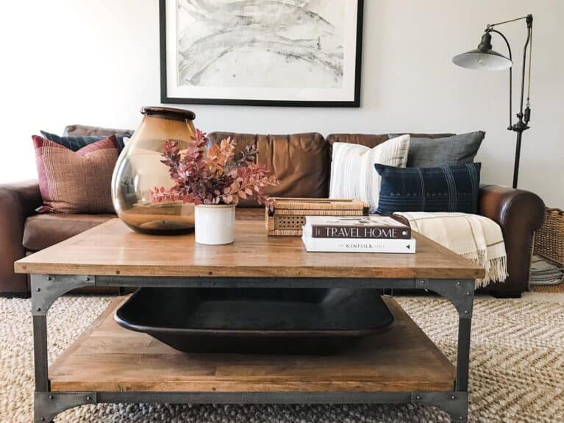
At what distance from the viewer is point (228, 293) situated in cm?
119

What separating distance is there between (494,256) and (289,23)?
1850 millimetres

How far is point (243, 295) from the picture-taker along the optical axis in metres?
1.19

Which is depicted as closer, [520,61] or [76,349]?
[76,349]

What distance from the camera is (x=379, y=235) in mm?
934

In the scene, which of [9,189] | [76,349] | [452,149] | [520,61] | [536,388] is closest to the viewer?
[76,349]

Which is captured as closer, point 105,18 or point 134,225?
point 134,225

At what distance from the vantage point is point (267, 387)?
0.83m

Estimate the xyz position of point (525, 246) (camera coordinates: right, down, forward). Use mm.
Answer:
(1143, 162, 1859)

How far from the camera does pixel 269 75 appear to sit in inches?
102

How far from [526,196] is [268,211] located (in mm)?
1377

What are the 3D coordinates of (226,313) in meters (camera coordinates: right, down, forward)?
(-0.15, 0.28, 1.09)

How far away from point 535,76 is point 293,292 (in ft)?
8.06

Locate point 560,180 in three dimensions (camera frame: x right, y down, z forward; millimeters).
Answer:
(1894, -210, 2690)

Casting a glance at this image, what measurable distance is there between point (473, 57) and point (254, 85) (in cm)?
131

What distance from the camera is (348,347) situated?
3.18 feet

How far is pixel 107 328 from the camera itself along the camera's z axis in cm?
108

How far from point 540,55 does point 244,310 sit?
269cm

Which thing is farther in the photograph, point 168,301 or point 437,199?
point 437,199

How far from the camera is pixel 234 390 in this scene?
32.4 inches

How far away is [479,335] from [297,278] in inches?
41.3

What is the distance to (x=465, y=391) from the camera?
842 mm

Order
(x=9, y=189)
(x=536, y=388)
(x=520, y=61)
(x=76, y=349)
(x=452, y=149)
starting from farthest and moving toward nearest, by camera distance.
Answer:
(x=520, y=61)
(x=452, y=149)
(x=9, y=189)
(x=536, y=388)
(x=76, y=349)
